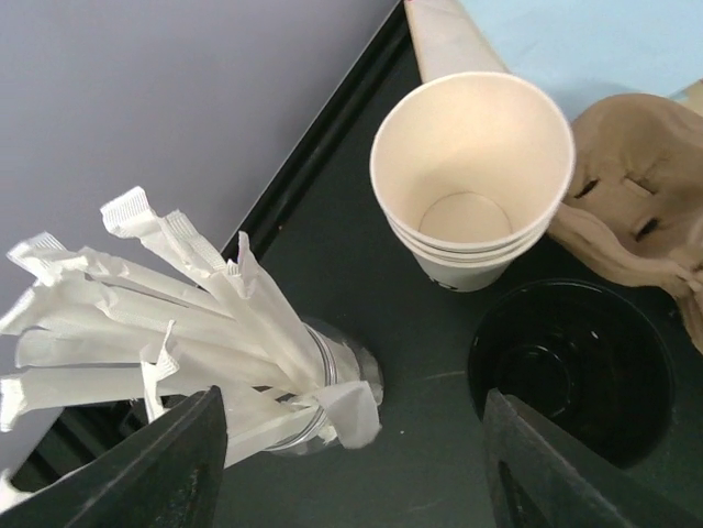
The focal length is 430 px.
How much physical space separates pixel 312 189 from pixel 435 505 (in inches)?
10.21

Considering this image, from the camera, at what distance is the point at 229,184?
38.7 cm

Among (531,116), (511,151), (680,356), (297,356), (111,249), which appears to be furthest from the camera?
(111,249)

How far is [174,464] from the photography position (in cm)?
7.0

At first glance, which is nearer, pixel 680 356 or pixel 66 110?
pixel 66 110

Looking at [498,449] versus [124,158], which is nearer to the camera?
[498,449]

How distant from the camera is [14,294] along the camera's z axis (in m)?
0.272

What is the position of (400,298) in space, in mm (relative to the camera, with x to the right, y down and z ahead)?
(36, 24, 325)

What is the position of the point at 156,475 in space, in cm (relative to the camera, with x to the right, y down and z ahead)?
(-3.0, 3.2, 6.4)

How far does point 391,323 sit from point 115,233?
0.222 m

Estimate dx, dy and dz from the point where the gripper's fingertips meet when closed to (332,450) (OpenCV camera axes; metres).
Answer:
(-0.015, 0.097, 0.208)

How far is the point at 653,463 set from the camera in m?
0.259

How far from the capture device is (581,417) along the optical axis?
250mm

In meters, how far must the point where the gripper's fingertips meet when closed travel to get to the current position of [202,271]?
0.068

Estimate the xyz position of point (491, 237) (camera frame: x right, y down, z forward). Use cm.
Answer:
(9.0, -1.9, 28.0)

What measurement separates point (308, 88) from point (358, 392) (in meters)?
0.361

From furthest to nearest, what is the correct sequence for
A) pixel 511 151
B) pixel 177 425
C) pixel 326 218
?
pixel 326 218, pixel 511 151, pixel 177 425

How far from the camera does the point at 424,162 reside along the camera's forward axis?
250 millimetres

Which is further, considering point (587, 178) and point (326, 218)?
point (326, 218)

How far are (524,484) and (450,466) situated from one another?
0.232m

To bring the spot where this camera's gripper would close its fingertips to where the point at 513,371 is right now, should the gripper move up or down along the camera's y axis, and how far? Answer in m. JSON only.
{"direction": "down", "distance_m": 0.035}

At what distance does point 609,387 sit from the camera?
9.17 inches

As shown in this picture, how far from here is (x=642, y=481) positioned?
25.7cm

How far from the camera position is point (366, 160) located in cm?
37.0

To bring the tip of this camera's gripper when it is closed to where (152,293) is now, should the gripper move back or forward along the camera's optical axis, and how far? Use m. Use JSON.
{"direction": "forward", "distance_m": 0.059}

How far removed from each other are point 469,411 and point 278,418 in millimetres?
158

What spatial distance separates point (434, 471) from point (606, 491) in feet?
0.838
